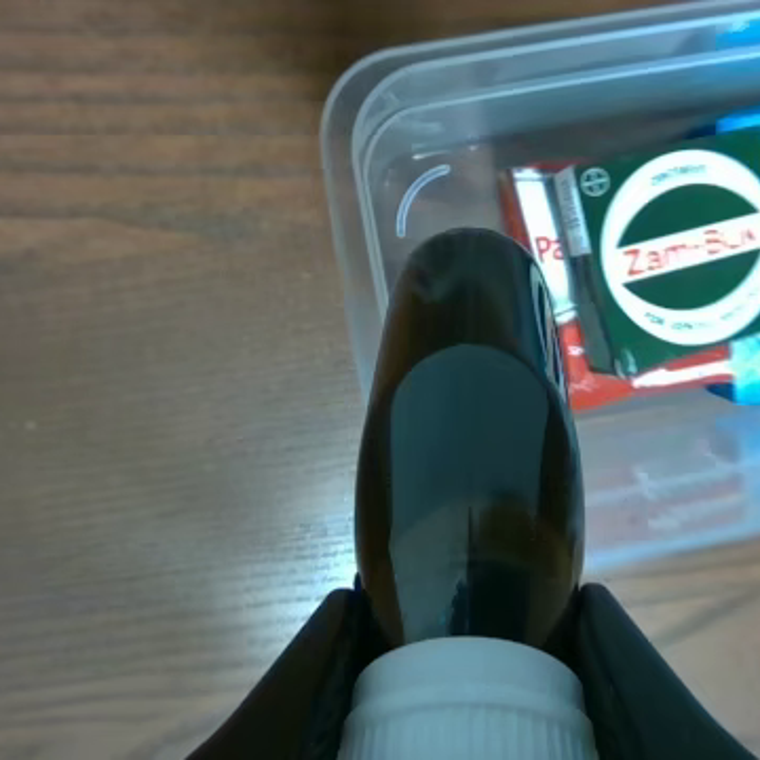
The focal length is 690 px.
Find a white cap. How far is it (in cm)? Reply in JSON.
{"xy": [465, 708], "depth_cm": 6.9}
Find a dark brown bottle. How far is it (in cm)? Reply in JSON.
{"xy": [467, 452], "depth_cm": 9.2}
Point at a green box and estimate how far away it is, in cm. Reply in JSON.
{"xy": [693, 237], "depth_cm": 20.6}
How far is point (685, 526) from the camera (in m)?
0.291
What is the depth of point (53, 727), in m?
0.270
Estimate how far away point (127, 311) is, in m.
0.249
